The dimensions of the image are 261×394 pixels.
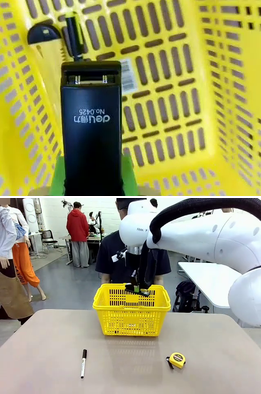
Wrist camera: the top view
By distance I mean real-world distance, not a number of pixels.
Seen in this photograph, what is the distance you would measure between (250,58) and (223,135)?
128mm

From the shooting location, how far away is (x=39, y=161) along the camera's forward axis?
0.250 metres

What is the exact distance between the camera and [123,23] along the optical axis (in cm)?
28.1

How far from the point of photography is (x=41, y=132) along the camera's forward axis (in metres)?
0.270

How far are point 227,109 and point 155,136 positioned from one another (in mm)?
96

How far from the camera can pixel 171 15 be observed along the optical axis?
28.3 cm

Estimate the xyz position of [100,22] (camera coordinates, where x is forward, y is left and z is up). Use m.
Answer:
(0.278, 0.031, 0.081)

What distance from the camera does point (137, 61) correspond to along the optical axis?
29.6 cm

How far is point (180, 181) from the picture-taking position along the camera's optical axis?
0.323 m

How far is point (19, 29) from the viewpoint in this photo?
10.28 inches

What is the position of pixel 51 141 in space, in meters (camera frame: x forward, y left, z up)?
(0.288, 0.088, -0.049)

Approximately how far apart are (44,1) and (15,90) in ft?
0.343

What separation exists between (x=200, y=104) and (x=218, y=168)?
0.279 ft

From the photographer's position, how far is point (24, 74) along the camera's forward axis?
0.256 metres

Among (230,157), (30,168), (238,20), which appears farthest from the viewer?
(230,157)

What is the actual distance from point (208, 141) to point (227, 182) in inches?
2.48

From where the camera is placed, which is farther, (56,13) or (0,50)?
(56,13)

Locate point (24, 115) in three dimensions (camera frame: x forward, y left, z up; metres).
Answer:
(0.240, 0.100, -0.017)

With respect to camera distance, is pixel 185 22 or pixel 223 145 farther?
pixel 223 145

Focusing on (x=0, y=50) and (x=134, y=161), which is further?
(x=134, y=161)

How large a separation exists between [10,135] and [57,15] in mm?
138

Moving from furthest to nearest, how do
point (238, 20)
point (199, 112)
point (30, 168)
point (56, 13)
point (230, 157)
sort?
point (199, 112) → point (230, 157) → point (56, 13) → point (30, 168) → point (238, 20)

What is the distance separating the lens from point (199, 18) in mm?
276
